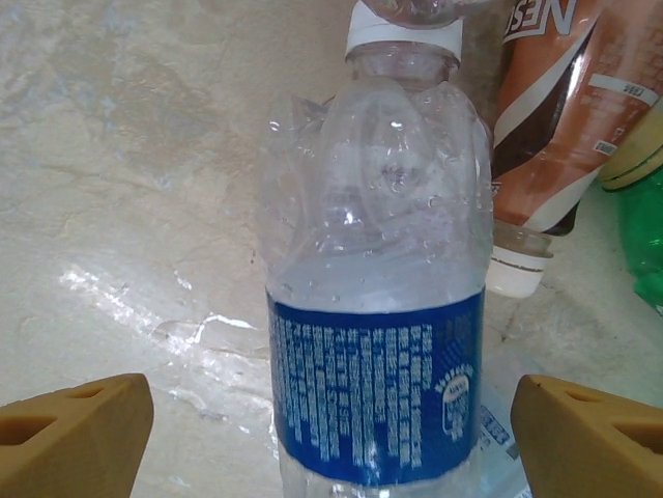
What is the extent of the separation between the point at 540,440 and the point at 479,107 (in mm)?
135

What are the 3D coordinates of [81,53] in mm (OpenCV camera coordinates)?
(-100, -78, 164)

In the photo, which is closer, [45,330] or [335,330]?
[335,330]

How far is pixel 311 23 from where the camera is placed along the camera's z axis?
6.50 inches

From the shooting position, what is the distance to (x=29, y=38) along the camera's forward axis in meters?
0.162

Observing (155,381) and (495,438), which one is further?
(155,381)

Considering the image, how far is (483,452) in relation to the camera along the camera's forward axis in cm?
14.4

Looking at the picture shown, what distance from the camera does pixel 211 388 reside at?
0.189 metres

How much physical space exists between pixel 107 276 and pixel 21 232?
1.57 inches

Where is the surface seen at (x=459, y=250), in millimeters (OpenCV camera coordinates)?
(27, 1, 85)

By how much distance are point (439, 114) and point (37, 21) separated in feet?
0.558

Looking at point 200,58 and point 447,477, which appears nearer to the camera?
point 447,477

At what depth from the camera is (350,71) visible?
0.168 meters

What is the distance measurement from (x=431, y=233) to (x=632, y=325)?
6.63 inches

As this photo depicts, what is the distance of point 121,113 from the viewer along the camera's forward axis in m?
0.168

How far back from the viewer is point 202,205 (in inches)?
6.90

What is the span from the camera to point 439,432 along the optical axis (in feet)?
0.294
